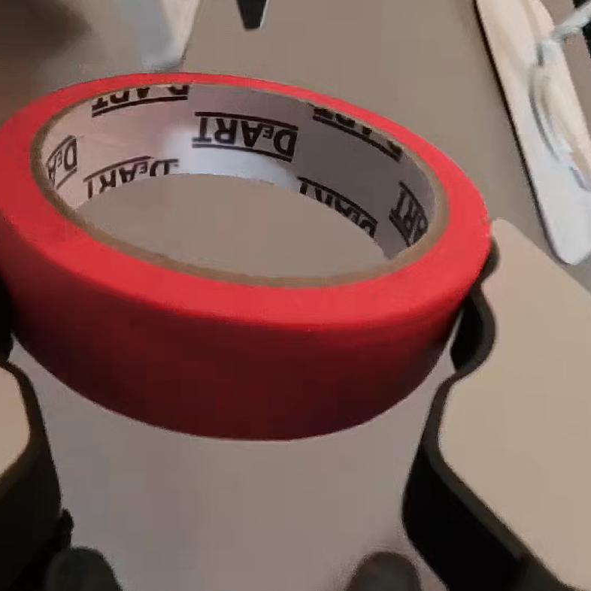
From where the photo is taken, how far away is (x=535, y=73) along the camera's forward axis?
1.608 feet

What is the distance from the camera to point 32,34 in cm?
17.4

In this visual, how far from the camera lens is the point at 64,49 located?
182mm

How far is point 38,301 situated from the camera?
0.088 meters

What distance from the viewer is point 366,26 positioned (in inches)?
12.81

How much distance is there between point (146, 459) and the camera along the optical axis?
0.183 m

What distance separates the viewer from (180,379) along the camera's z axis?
0.287 feet
